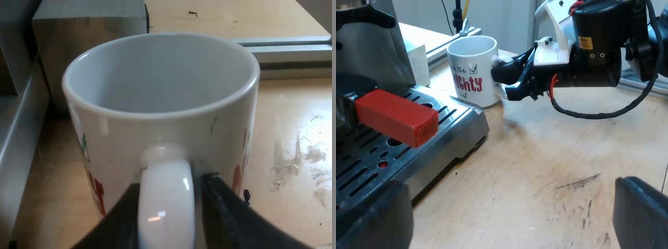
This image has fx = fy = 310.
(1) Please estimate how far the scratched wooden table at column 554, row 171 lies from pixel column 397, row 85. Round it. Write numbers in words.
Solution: Twenty-five centimetres
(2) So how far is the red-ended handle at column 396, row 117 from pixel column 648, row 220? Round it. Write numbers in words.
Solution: Thirteen centimetres
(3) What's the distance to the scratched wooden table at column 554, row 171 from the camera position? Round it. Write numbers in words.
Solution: Forty-two centimetres
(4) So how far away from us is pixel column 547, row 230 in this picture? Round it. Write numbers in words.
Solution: Thirty-five centimetres
